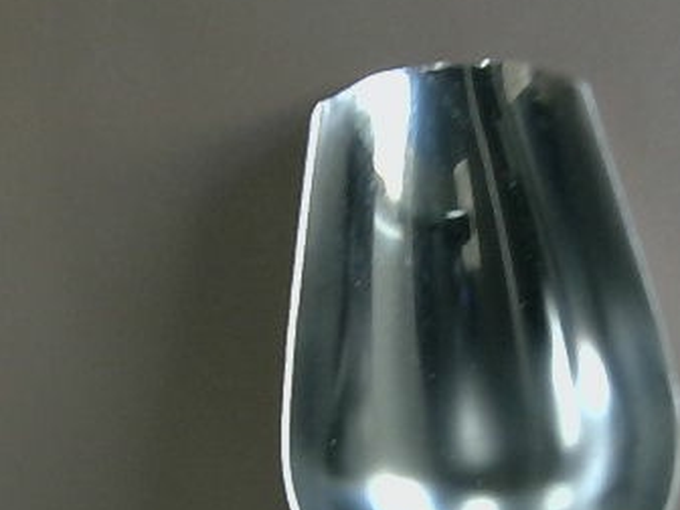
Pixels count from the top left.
measured depth of point (1, 405): 26 cm.
camera range to point (359, 53): 25 cm.
range to point (199, 237): 26 cm.
point (286, 15) range from camera: 25 cm.
point (209, 112) distance to camera: 25 cm.
